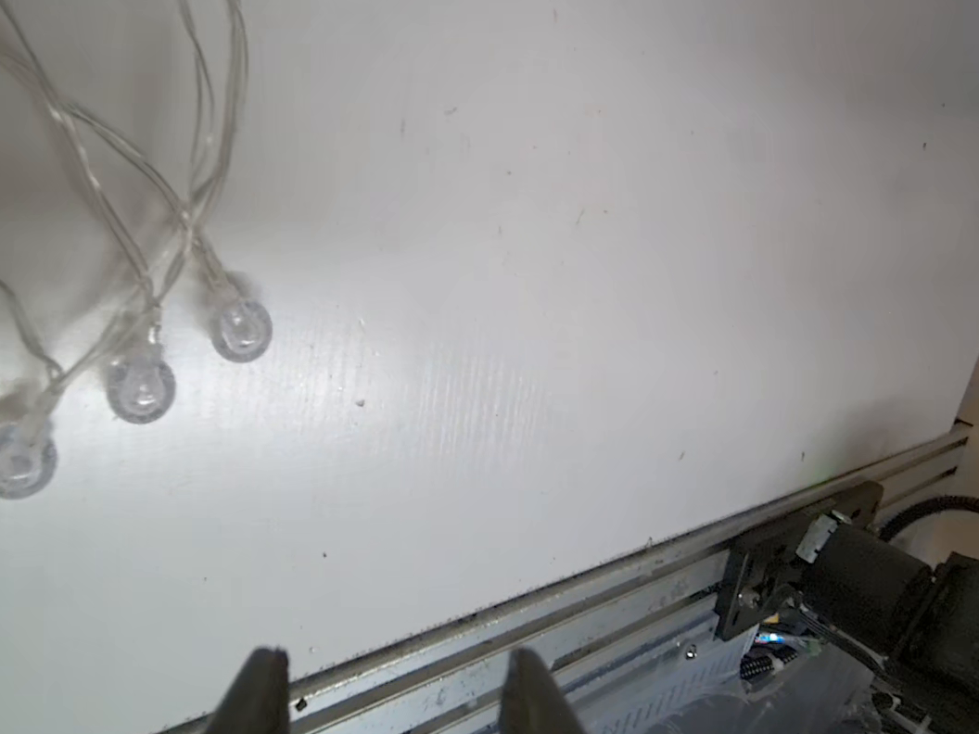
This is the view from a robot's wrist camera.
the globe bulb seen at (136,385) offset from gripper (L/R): Left: 0.069 m
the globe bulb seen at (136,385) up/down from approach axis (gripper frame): Up: 0.002 m
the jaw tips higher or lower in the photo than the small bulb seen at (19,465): Lower
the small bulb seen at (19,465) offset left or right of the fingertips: Left: 0.094 m
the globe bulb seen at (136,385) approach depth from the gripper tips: 0.078 m
